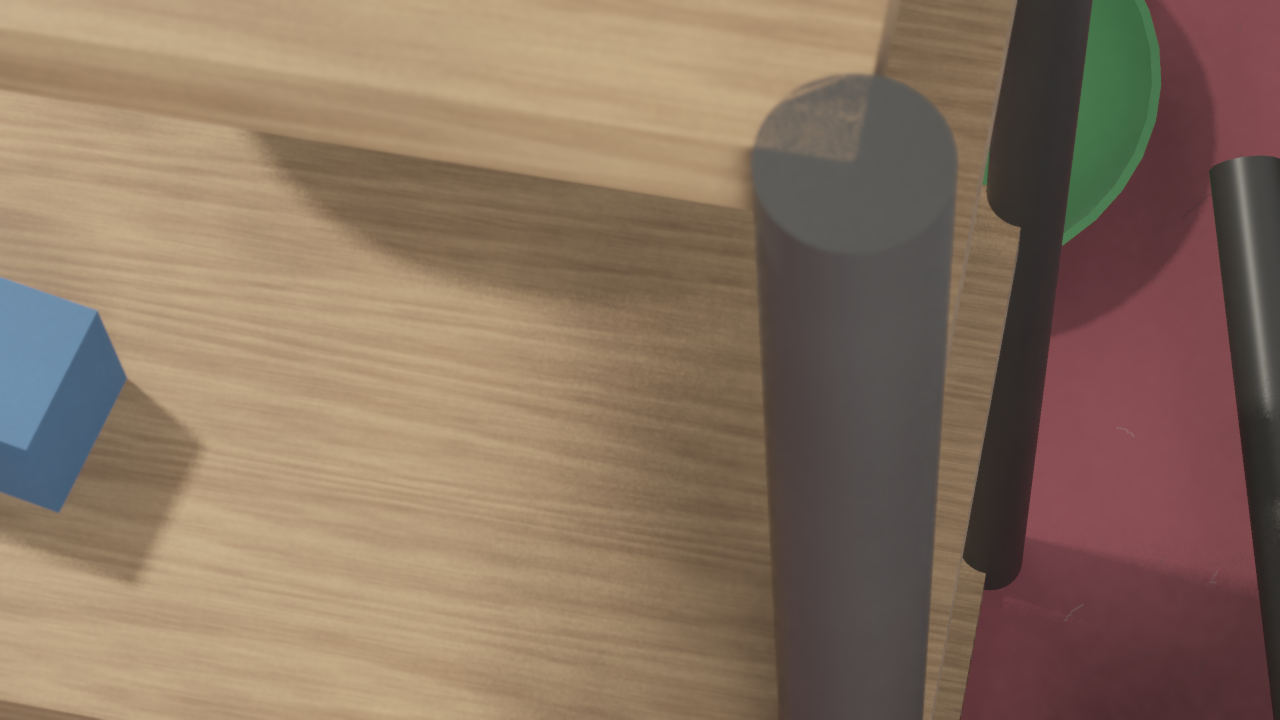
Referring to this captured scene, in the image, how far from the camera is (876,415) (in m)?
0.375

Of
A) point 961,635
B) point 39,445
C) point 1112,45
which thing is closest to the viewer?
point 39,445

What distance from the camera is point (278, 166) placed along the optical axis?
615 millimetres

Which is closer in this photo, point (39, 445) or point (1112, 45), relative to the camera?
point (39, 445)

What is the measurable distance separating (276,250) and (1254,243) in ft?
1.448

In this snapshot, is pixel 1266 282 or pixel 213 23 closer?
pixel 213 23

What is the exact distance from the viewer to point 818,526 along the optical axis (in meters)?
0.405

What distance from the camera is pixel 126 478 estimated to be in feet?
1.936

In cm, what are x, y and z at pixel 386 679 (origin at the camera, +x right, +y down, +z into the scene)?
(-4.2, 5.4, 57.1)

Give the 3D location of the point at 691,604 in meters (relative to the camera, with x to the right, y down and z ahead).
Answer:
(0.009, 0.041, 0.574)

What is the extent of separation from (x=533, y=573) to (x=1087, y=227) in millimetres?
592

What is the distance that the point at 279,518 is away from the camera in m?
0.585

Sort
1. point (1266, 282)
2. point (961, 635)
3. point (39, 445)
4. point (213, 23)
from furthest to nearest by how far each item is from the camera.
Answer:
point (961, 635) → point (1266, 282) → point (39, 445) → point (213, 23)

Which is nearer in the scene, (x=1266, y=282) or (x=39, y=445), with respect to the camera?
(x=39, y=445)

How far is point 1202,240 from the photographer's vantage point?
44.72 inches

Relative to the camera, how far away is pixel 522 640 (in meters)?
0.573

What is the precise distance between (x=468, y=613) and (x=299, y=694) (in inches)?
1.24

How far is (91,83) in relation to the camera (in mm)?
363

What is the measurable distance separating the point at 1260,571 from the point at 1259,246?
0.094m

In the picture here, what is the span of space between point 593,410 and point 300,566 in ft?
0.188

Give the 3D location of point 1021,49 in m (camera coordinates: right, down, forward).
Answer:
(0.088, -0.072, 0.788)

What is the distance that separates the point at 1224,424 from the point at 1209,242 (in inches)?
2.62

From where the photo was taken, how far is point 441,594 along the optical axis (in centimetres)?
57.8
